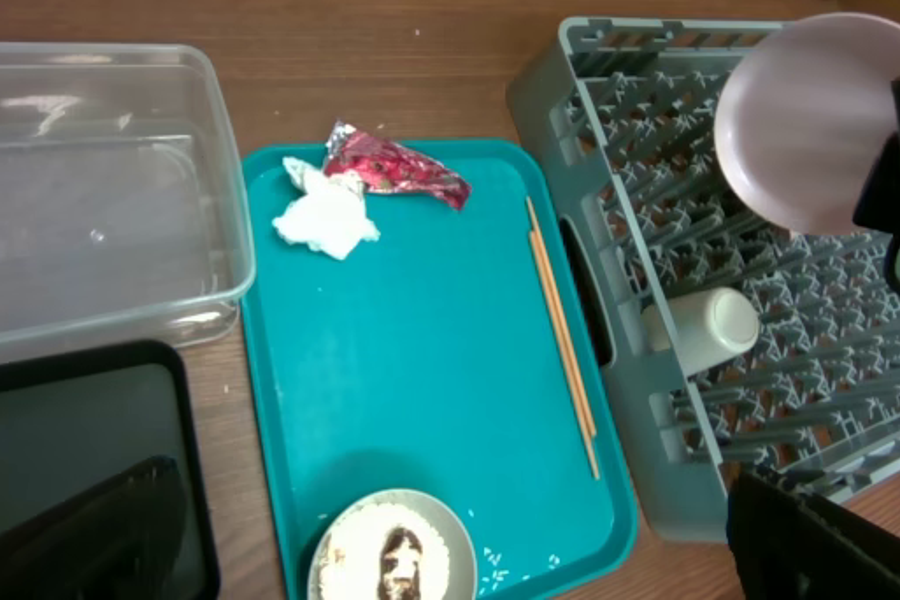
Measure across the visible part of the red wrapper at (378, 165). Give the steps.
Actual size ~ 13.5 cm
Endpoints: (326, 145), (465, 199)
Size in pixels = sqrt((465 - 326)**2 + (199 - 145)**2) = 149 px
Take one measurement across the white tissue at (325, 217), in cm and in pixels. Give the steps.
Actual size ~ 6.7 cm
Endpoints: (318, 251), (336, 174)
Size in pixels = sqrt((336 - 318)**2 + (251 - 174)**2) = 79 px
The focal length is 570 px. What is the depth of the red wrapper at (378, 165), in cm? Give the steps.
Distance = focal length * actual size / size in pixels = 570 * 13.5 / 149 = 51.6 cm
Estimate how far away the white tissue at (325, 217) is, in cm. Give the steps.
Distance = focal length * actual size / size in pixels = 570 * 6.7 / 79 = 48.3 cm
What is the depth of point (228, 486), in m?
0.414
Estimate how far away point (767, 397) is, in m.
0.607
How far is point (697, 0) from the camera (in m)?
0.796
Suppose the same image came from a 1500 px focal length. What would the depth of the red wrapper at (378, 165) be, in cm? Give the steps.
Distance = focal length * actual size / size in pixels = 1500 * 13.5 / 149 = 135.9 cm
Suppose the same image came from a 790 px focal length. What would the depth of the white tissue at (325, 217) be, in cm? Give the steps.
Distance = focal length * actual size / size in pixels = 790 * 6.7 / 79 = 67.0 cm
